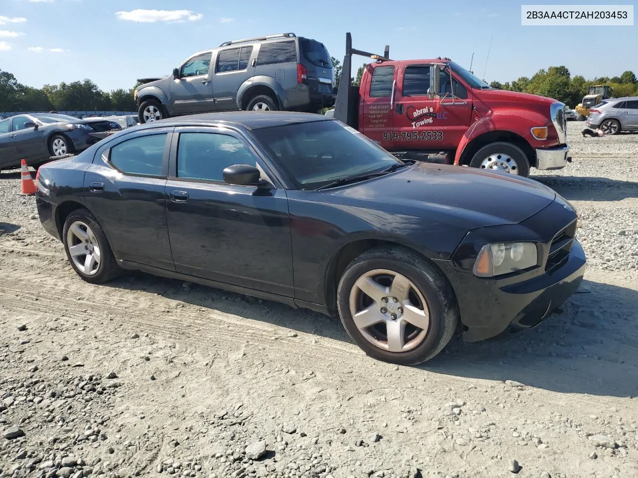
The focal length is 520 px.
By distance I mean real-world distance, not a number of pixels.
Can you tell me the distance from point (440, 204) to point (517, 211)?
50cm

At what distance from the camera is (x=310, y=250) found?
12.0 feet

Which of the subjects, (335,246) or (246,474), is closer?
(246,474)

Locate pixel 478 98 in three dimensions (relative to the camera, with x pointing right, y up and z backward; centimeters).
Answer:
(268, 236, -880)

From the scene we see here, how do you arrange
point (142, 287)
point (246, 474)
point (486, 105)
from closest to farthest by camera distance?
point (246, 474) → point (142, 287) → point (486, 105)

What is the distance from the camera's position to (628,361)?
3.38 m

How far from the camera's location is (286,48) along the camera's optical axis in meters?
10.7

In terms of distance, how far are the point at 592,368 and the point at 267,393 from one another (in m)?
2.05

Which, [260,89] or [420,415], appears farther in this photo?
[260,89]

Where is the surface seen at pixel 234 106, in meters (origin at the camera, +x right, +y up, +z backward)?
(-1.80, 2.82, -11.15)

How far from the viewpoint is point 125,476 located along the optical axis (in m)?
2.52

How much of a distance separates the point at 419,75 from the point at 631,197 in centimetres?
416

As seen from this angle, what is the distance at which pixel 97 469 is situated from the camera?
2574 millimetres

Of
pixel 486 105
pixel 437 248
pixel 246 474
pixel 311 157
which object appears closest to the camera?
pixel 246 474

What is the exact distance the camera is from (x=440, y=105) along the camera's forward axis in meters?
9.03

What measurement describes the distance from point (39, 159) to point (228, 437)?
1304 centimetres

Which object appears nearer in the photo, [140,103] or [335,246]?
[335,246]

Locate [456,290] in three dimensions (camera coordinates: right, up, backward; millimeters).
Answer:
(830, -311, -3160)

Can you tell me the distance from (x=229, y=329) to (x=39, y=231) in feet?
16.2

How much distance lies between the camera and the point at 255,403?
3.09m

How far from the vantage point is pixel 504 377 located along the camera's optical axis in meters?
3.28

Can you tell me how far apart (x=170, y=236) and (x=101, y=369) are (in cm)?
124

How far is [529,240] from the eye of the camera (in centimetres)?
317
